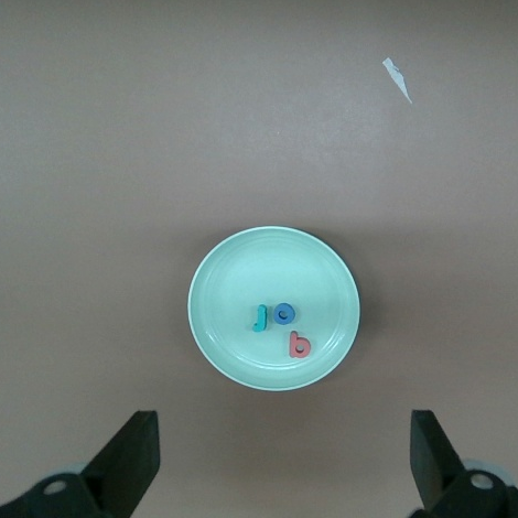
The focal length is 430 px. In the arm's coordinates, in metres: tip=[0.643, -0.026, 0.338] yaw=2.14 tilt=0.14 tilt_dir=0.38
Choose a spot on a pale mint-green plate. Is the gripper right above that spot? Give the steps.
Pale mint-green plate: pixel (271, 265)
Going straight down, the gripper lands at: (311, 247)
Offset right in the picture ≈ -0.048 m
Offset up in the picture ≈ -0.021 m
Picture right, in the arm's axes = (cos(yaw), sin(yaw)) = (cos(2.14), sin(2.14)) = (-0.539, 0.842)
Picture up, in the arm's axes = (-sin(yaw), cos(yaw)) = (-0.842, -0.539)
Move = offset right × picture right + offset up × picture up = -0.048 × (-0.539, 0.842) + (-0.021) × (-0.842, -0.539) = (0.044, -0.029) m
New position = tip + move = (0.643, -0.026) + (0.044, -0.029) = (0.687, -0.055) m
Length of the move = √(0.044² + (-0.029)²) = 0.053 m
Lined up (within 0.02 m)? 0.053 ≥ 0.02, so no
